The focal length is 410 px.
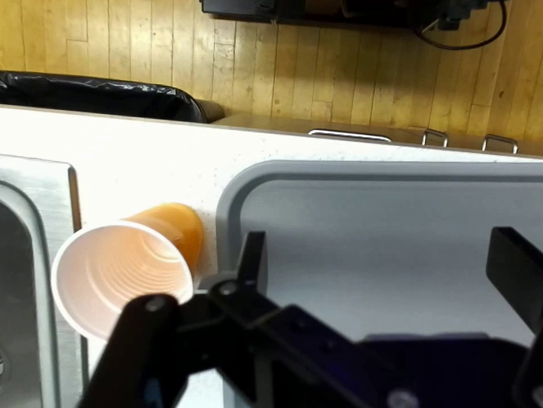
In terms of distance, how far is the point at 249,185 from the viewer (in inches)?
14.61

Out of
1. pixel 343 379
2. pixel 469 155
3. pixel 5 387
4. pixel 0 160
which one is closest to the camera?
pixel 343 379

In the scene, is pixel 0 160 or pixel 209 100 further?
pixel 209 100

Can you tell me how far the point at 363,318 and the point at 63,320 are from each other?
29.7 cm

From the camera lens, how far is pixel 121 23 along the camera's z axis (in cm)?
120.0

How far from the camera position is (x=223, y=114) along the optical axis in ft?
3.87

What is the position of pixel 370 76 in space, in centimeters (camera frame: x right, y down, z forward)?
(28.9, -37.1, 117.7)

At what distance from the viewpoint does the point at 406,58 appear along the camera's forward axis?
115.9cm

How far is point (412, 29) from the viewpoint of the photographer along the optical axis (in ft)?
3.73

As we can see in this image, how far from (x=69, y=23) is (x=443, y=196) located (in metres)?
1.22

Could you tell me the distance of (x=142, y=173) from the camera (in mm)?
384

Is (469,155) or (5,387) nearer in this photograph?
(469,155)

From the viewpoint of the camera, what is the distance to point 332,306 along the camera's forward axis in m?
0.41

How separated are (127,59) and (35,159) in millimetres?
944

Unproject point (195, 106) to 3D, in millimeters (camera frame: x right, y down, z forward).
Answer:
(-129, -169, 722)

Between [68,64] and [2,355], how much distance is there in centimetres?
91.1

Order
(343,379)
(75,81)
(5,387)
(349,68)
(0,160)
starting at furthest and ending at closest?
(349,68)
(75,81)
(5,387)
(0,160)
(343,379)

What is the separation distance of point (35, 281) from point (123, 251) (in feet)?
0.40

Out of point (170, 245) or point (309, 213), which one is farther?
point (309, 213)

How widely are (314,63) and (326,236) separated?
2.980ft

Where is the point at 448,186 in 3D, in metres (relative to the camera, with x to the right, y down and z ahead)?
(0.163, -0.016, 0.370)

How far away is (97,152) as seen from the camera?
381mm

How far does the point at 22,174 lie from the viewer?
0.39 metres
